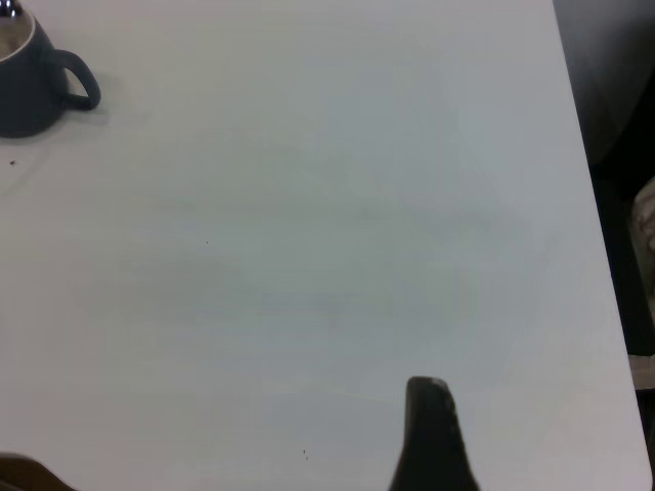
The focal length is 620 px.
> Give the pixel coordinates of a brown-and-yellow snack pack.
brown-and-yellow snack pack not found
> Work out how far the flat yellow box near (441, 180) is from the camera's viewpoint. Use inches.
no flat yellow box in this image
> Estimate the distance between the camera and the mug near (32, 77). Use inches.
19.9
